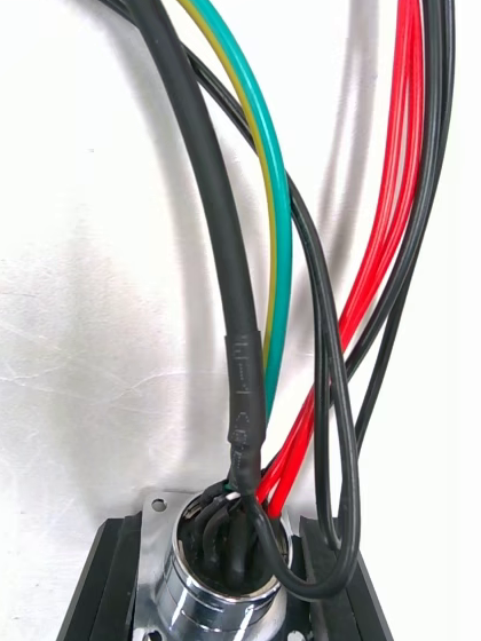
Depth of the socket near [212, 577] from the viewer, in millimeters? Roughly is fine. The estimated depth of the socket near [212, 577] from the camera is 88 mm.
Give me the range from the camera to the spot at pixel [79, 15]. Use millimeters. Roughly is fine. As far as I can tell, the spot at pixel [79, 15] is 77 mm from the camera.
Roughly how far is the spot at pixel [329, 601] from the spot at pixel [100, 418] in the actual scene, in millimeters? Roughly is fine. The distance separating the spot at pixel [329, 601] and the spot at pixel [100, 418] is roughly 58 mm.
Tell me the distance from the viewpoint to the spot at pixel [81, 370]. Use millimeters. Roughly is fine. From the viewpoint of this photo, the spot at pixel [81, 370] is 91 mm away.
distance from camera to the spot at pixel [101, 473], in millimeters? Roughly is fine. The distance from the camera to the spot at pixel [101, 473] comes out to 97 mm.
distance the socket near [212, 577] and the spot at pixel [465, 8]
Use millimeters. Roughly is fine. The real-world distance between the socket near [212, 577] and the spot at pixel [465, 8] is approximately 119 mm.
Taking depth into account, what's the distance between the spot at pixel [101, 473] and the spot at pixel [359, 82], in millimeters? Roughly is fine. As the crow flies, the spot at pixel [101, 473] to the spot at pixel [359, 82] is 97 mm.
